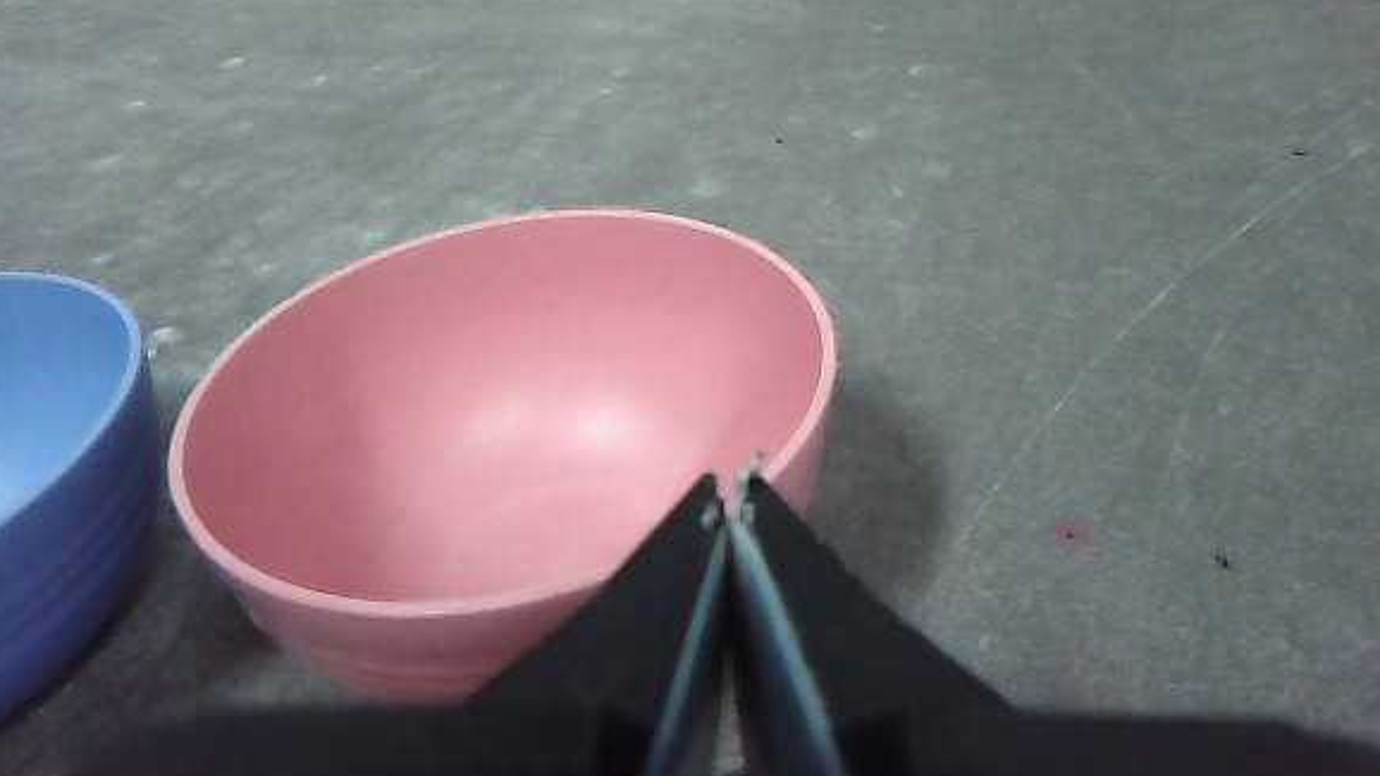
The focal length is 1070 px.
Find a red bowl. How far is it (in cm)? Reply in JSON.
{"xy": [416, 464], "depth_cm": 30.5}
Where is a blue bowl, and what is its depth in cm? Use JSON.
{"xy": [51, 402], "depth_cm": 31.3}
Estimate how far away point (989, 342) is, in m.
0.37
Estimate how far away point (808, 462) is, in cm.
22.8
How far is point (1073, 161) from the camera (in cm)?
47.6
